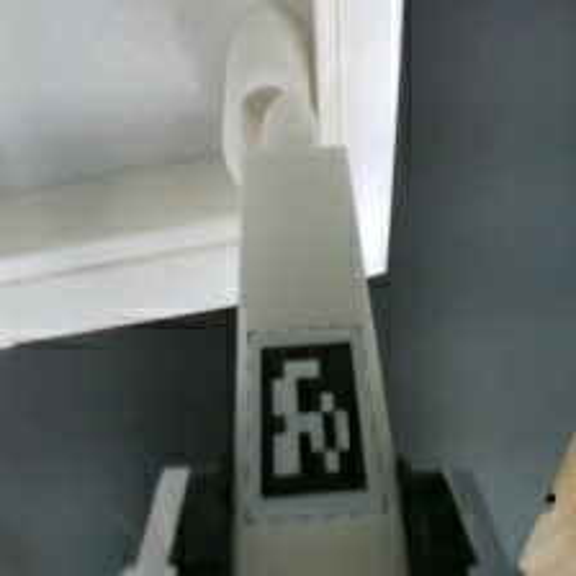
- How far is the spot at [137, 70] from where the picture was taken?
1) 241 mm 2) 166 mm 3) 511 mm 4) 351 mm
- 2
- When you look at this photo, can you tell me which of the two, the spot at [381, 363] or the spot at [289, 471], is positioned farther away from the camera that took it?
1) the spot at [289, 471] 2) the spot at [381, 363]
- 2
- Quick one: depth of the spot at [484, 471]?
1) 312 mm 2) 531 mm
- 1
